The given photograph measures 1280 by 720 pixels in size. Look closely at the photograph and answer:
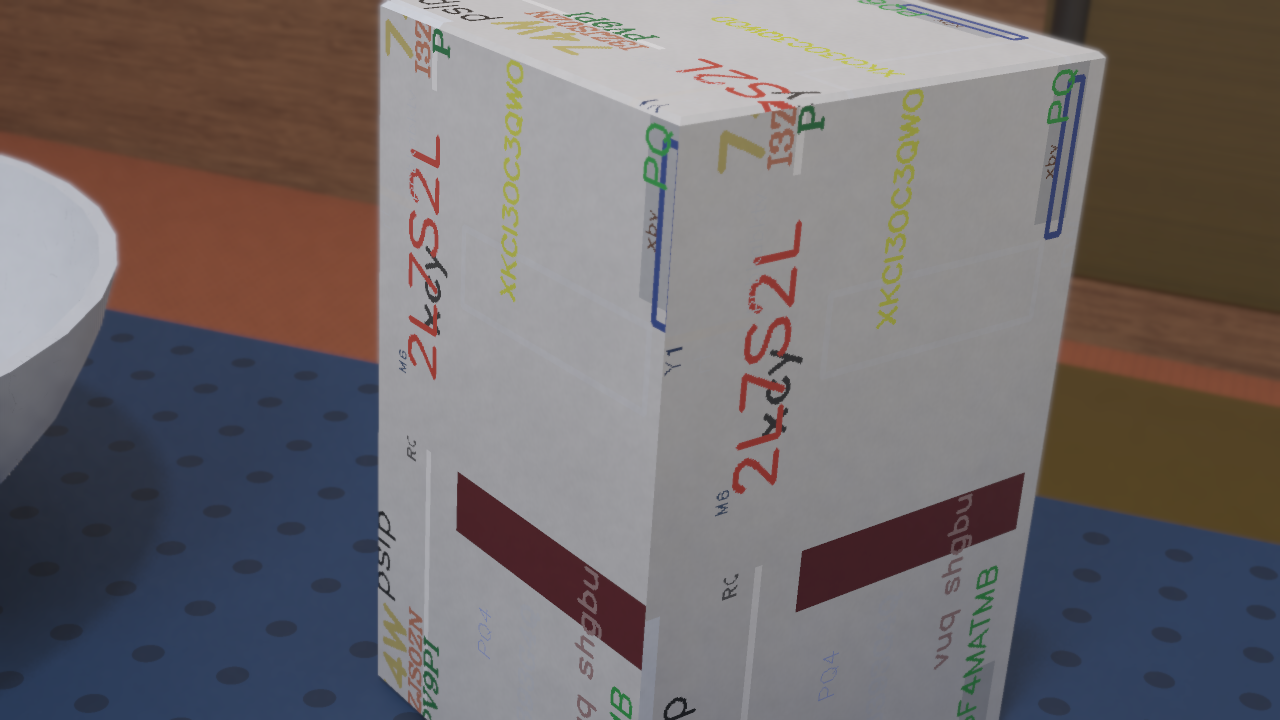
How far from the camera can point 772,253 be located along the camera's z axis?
0.733 feet

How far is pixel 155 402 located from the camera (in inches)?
15.30

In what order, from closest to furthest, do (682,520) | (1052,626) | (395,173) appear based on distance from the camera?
1. (682,520)
2. (395,173)
3. (1052,626)

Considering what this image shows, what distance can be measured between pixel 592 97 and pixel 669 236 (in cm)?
2.0

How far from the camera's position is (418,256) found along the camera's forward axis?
0.851ft

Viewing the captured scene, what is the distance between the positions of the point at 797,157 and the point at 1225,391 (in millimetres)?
2623

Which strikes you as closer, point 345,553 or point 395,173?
point 395,173

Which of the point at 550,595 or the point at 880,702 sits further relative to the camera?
the point at 880,702

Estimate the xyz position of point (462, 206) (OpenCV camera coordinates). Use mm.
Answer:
(-24, -21, 247)

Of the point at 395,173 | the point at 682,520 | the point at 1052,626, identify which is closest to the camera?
the point at 682,520

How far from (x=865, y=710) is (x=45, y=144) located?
3432 millimetres

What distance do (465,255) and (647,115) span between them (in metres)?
0.05

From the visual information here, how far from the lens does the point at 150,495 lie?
35.0cm

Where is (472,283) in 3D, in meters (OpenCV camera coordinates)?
(-0.023, -0.010, 0.249)

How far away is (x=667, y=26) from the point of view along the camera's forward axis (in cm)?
24.9

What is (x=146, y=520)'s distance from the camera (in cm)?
34.1

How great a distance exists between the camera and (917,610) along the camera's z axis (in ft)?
0.88

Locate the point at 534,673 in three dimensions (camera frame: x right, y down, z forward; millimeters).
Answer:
(-15, 44, 257)

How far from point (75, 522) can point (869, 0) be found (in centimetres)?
17.6

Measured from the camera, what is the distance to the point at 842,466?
24.6 centimetres

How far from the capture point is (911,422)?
0.828ft

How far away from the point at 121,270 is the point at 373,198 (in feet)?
1.72
